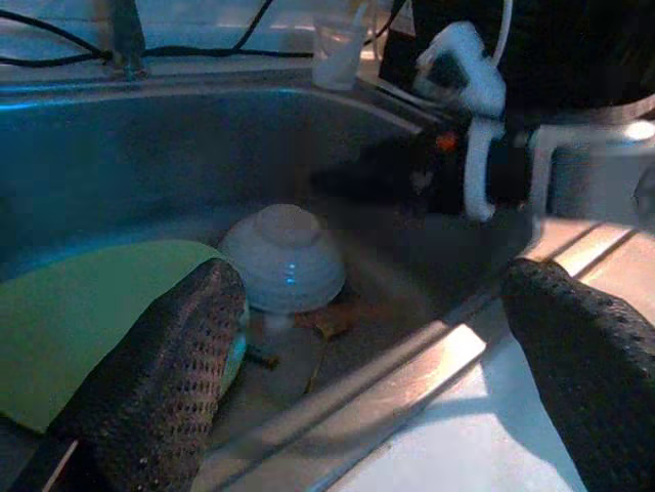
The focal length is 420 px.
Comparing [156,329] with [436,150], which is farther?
[436,150]

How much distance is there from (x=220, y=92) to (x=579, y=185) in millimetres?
354

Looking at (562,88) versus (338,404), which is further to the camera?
(562,88)

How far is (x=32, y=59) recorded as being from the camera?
15.11 inches

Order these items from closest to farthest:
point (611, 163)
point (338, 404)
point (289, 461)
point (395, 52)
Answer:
1. point (289, 461)
2. point (338, 404)
3. point (611, 163)
4. point (395, 52)

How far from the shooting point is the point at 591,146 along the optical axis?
0.224m

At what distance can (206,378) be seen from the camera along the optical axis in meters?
0.079

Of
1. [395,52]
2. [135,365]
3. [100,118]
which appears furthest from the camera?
[395,52]

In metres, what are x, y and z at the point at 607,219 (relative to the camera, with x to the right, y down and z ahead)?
(0.156, -0.017, 0.229)

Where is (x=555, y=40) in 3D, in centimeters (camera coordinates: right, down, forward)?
(21.2, -19.5, 38.1)

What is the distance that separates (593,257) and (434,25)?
0.315 m

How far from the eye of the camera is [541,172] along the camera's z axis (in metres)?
0.240

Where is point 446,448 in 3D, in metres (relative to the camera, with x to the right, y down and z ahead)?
(0.052, 0.086, 0.180)

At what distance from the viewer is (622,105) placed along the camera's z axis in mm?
383

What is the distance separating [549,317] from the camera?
0.082 m

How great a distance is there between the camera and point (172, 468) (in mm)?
67

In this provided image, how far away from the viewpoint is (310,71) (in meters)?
0.526

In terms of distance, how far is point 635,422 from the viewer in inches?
2.36

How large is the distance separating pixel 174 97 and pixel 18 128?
134 millimetres

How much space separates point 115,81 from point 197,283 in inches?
15.34

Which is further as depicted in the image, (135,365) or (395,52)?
(395,52)

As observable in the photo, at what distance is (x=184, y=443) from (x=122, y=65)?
42.7 cm

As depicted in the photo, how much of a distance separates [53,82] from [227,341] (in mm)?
389
